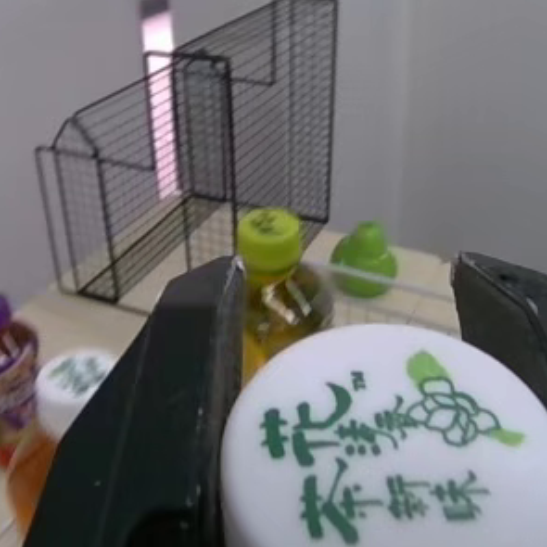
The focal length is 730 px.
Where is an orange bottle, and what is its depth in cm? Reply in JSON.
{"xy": [71, 377], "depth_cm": 26.4}
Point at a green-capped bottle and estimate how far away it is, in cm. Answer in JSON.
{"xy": [290, 303], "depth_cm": 35.6}
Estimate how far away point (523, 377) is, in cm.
7.4
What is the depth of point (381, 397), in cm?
6.8
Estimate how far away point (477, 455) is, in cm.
6.3
